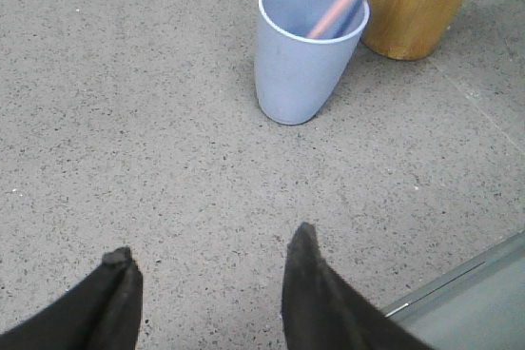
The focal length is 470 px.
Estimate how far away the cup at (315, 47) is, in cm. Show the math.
Physical span: about 7.1 cm
Endpoints: (255, 44), (353, 50)
Apparent span = sqrt((353 - 255)^2 + (50 - 44)^2) = 98 px
Depth = focal length * physical span / apparent span = 470 * 7.1 / 98 = 34.1 cm
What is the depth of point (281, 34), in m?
0.313
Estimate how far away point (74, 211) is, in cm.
35.2
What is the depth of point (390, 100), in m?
0.426
